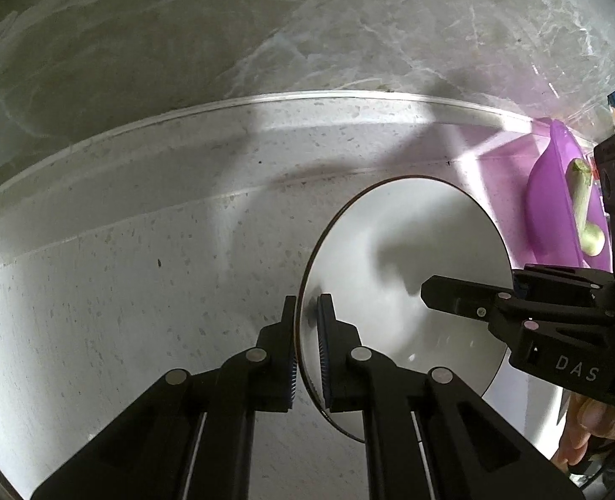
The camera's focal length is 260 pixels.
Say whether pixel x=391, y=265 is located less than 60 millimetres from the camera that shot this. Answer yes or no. no
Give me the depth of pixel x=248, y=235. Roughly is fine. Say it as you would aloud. one hundred forty-seven millimetres
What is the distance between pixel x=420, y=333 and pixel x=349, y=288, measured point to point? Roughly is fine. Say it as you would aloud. sixty-six millimetres
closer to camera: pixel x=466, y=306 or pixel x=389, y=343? pixel x=466, y=306
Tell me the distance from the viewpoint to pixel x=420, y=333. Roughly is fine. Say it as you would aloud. one hundred fifty-eight millimetres
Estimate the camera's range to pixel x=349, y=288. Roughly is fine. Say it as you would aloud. one hundred forty-two millimetres
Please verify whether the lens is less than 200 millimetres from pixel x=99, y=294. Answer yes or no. yes
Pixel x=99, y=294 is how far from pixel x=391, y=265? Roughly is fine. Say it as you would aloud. one hundred seventy-eight millimetres
